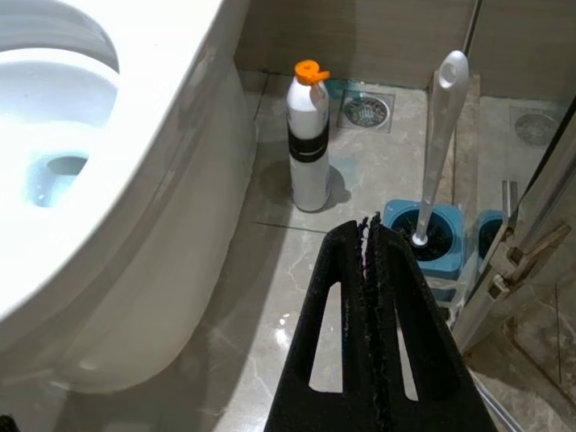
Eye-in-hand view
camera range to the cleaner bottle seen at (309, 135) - 0.721 metres
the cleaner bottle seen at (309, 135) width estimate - 0.059 metres
